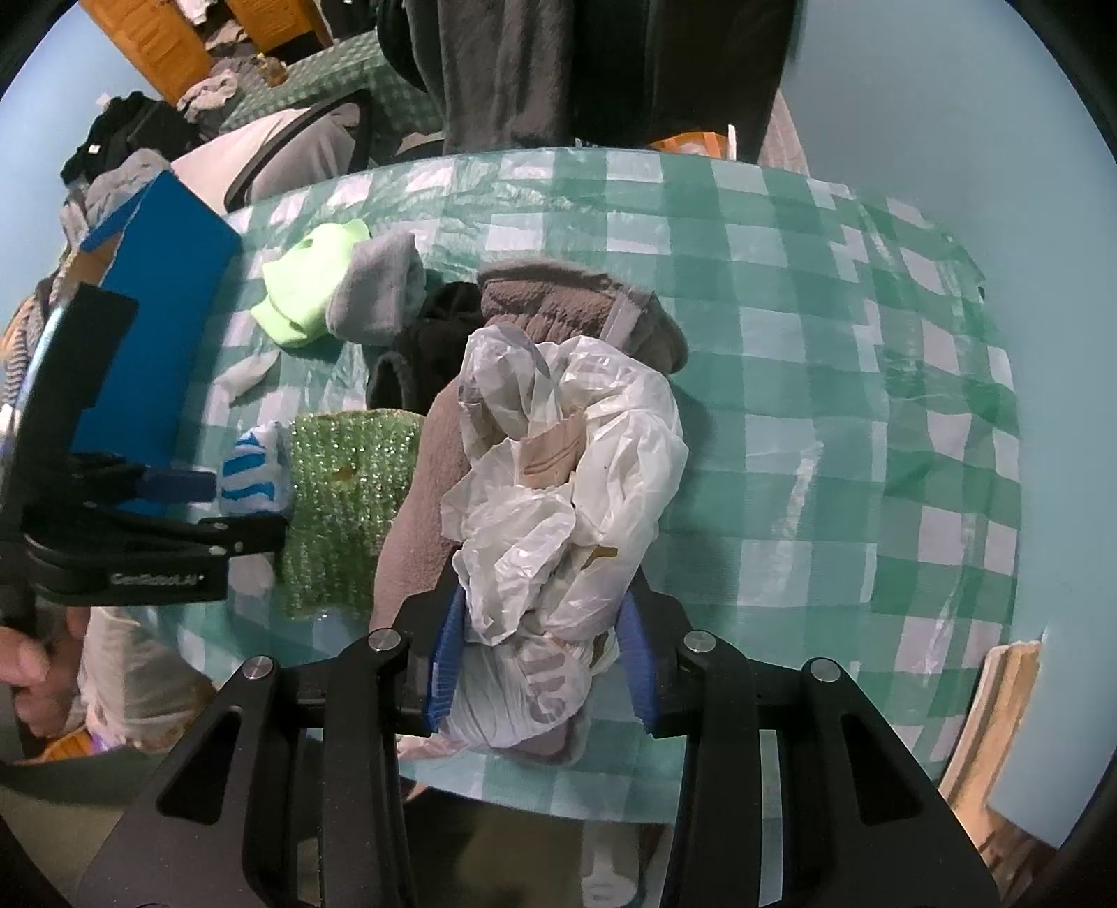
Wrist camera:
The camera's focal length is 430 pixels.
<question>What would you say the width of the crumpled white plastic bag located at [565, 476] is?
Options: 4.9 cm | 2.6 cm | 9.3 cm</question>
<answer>4.9 cm</answer>
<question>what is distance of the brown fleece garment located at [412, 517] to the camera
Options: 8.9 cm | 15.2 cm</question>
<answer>15.2 cm</answer>
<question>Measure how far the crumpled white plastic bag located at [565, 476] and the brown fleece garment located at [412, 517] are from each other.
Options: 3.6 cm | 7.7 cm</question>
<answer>7.7 cm</answer>
